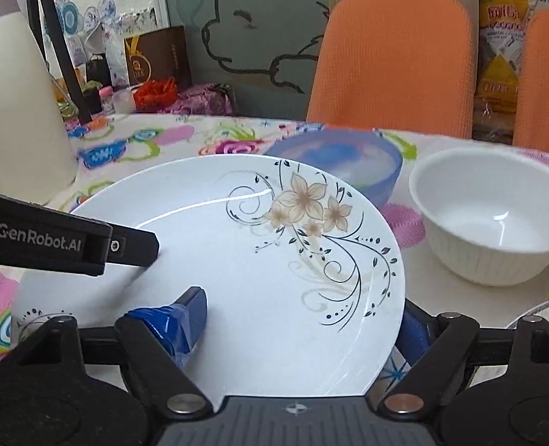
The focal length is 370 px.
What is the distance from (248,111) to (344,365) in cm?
157.7

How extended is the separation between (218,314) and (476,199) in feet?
0.633

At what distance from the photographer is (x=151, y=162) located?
15.42 inches

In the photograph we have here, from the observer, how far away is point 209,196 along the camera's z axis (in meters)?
0.195

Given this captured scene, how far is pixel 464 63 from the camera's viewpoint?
61.3 centimetres

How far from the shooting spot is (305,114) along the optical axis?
148.7 centimetres

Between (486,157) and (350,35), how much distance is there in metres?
0.621

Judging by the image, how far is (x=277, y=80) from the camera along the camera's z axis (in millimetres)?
1453

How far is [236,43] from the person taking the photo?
1.434m

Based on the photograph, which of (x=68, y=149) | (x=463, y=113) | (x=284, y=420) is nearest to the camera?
(x=284, y=420)

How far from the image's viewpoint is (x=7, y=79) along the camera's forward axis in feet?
0.900

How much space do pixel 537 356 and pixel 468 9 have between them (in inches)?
40.77

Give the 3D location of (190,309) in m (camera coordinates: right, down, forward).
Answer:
(-0.030, 0.030, 0.127)

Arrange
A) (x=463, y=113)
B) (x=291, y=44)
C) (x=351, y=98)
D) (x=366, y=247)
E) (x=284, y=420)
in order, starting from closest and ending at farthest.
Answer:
(x=284, y=420) < (x=366, y=247) < (x=463, y=113) < (x=351, y=98) < (x=291, y=44)

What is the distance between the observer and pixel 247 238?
0.594 feet

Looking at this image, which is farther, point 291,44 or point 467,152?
point 291,44

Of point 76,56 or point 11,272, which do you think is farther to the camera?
point 76,56

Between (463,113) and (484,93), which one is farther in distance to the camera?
(484,93)

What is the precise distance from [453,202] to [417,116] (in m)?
0.544

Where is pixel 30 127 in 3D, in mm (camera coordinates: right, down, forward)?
(-252, -93, 314)

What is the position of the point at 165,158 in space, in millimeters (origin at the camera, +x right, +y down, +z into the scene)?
(-121, -70, 396)

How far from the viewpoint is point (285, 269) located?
16.5 cm

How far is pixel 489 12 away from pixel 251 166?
41.92 inches
